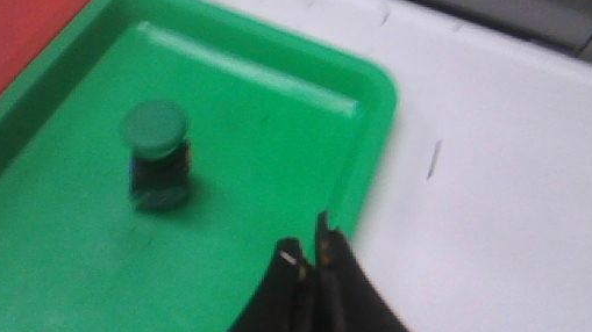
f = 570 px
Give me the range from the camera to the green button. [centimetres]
33.7
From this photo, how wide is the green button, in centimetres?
3.7
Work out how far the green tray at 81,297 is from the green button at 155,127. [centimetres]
11.2
